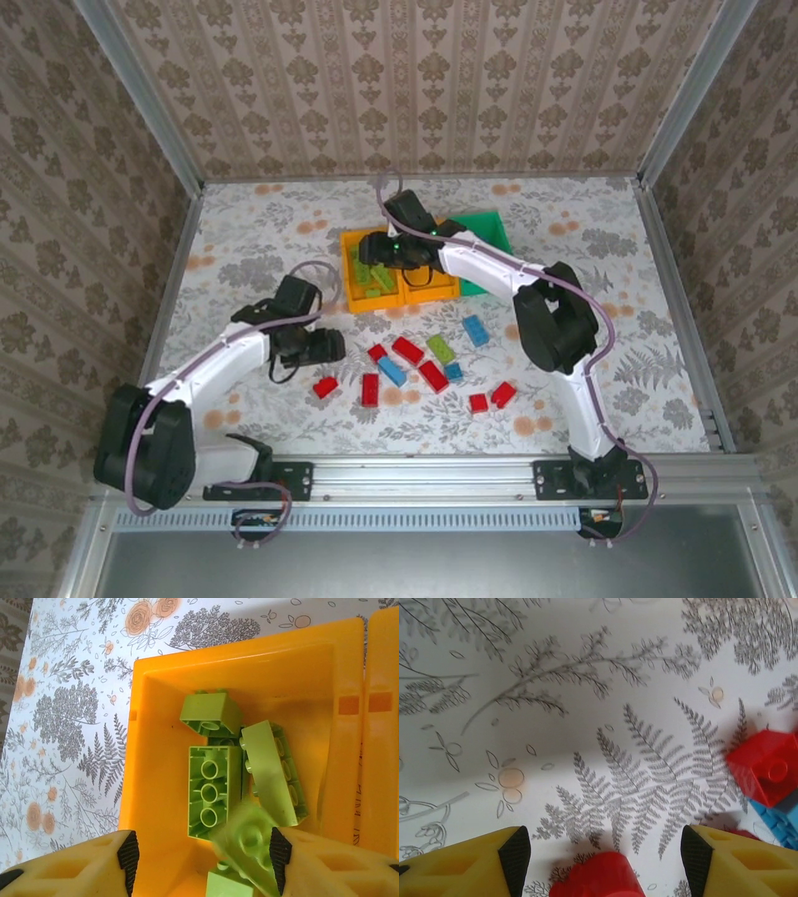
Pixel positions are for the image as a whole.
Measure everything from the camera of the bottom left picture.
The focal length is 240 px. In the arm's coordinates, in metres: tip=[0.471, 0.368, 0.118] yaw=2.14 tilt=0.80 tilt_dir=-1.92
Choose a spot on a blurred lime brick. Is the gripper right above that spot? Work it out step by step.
Blurred lime brick: pixel (246, 838)
Going straight down, the gripper lands at: (249, 823)
Gap right in the picture ≈ -0.002 m
Gap up in the picture ≈ -0.007 m
Picture right, in the arm's axes = (cos(yaw), sin(yaw)) = (cos(2.14), sin(2.14)) = (-0.539, 0.842)
Picture up, in the arm's axes = (-sin(yaw), cos(yaw)) = (-0.842, -0.539)
Move = gap right · picture right + gap up · picture up = -0.002 · (-0.539, 0.842) + (-0.007) · (-0.842, -0.539) = (0.007, 0.002) m
Target = tip + move = (0.471, 0.368) + (0.007, 0.002) = (0.478, 0.370) m
Length of the move = √(0.007² + 0.002²) = 0.007 m
Lined up (within 0.02 m)? 0.007 < 0.02, so yes
